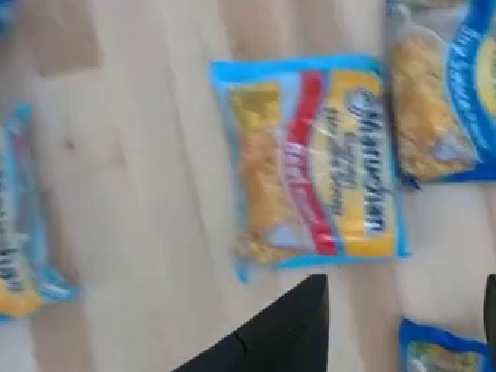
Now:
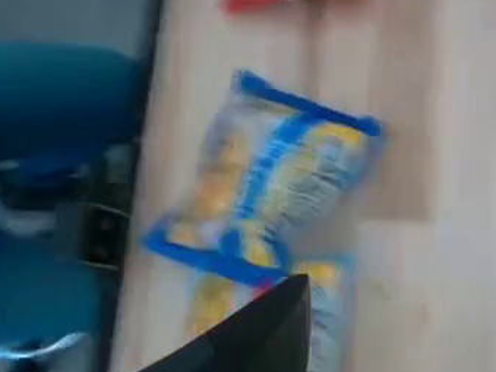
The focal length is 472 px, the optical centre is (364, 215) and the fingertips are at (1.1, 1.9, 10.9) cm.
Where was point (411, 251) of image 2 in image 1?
[85, 98]
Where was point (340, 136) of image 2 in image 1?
out of view
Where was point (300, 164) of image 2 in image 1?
out of view
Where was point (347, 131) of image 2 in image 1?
out of view
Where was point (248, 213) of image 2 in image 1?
out of view
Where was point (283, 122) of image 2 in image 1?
out of view
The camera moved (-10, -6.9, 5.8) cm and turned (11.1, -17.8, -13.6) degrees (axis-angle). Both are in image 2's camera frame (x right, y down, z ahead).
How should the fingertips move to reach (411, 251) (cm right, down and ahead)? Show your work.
Match in image 1: (85, 98)
Lens distortion: small
Without the rotation = (85, 98) rotated by (-11.1, 17.8, 13.6) degrees = (281, 162)
Disparity in x = 281 - 411 = -130 px
Pixels from centre = 281 - 364 = -83 px
Depth = (focal length · move right - pixels from centre · move ahead) / disparity = (472 · (-10) - (-83) · 5.8) / (-130) = (-4720 - (-481.4)) / (-130) = -4238.6 / (-130) = 32.6 cm
Right of the camera = (x - centre x) · depth / focal length = (411 - 364) · 32.6 / 472 = 3.2 cm
Down from the camera = (y - centre y) · depth / focal length = (251 - 215) · 32.6 / 472 = 2.5 cm
From the fingertips = (right, down, depth) - fingertips = (3.2, 2.5, 32.6) - (1.1, 1.9, 10.9) = (2.1, 0.6, 21.7) cm
Is that point where the fingertips would close? no
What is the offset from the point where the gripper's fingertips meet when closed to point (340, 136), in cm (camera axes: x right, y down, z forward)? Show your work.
Match in image 1: out of view, so can't triangulate
Depth ≈ 31.7 cm
Right of the camera = (x - centre x) · depth / focal length = (340 - 364) · 31.7 / 472 = -1.6 cm
Down from the camera = (y - centre y) · depth / focal length = (136 - 215) · 31.7 / 472 = -5.3 cm
From the fingertips = (right, down, depth) - fingertips = (-1.6, -5.3, 31.7) - (1.1, 1.9, 10.9) = (-2.7, -7.2, 20.8) cm
Is that point where the fingertips would close? no
